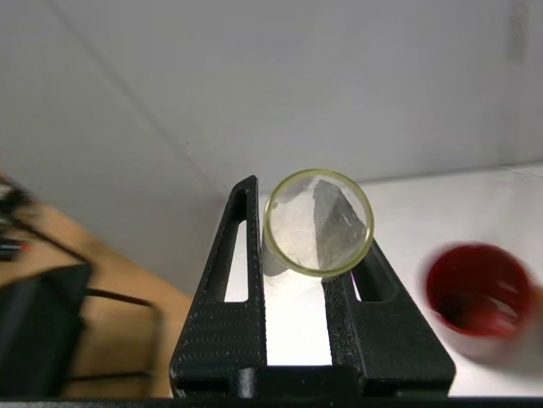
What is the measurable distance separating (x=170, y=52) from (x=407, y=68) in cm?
24.5

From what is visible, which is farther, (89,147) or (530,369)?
(89,147)

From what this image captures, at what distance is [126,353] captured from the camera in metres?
1.50

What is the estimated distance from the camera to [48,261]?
201.5cm

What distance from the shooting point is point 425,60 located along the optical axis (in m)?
0.35

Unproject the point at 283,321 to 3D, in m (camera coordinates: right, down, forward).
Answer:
(0.014, 0.146, 0.459)

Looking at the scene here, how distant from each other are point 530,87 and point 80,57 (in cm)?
47.7

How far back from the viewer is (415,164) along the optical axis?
47.6cm

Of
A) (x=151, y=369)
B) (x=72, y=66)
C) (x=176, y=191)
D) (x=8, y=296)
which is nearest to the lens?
(x=72, y=66)

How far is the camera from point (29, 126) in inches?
21.33

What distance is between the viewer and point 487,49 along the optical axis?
0.33m

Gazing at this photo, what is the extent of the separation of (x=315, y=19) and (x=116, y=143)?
35.4cm

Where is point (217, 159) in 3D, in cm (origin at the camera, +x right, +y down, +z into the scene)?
(-8.0, -6.6, 53.5)

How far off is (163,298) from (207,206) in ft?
3.58

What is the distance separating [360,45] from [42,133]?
0.49m

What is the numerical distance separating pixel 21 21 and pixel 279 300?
44.3 cm

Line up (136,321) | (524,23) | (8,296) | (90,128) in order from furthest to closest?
(136,321), (8,296), (90,128), (524,23)

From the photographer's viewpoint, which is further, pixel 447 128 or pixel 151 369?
pixel 151 369

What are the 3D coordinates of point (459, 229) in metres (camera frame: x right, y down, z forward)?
(0.221, 0.030, 0.439)

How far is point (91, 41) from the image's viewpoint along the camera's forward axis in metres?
0.39

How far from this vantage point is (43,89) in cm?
47.2

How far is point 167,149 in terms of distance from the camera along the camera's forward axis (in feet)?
1.75

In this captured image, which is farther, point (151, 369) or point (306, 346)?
point (151, 369)
